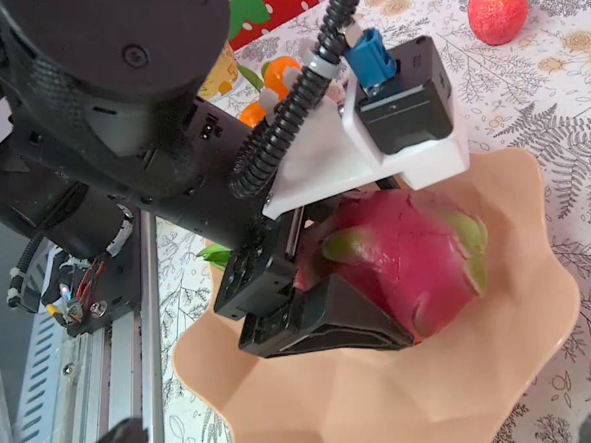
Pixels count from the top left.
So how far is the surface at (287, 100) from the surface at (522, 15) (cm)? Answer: 36.6 centimetres
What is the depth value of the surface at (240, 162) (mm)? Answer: 173 millimetres
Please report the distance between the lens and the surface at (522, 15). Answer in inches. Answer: 15.3 inches
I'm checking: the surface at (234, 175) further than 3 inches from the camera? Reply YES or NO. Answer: YES
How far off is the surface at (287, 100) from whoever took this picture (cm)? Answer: 14.1 centimetres
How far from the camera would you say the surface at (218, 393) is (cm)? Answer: 28.7 centimetres
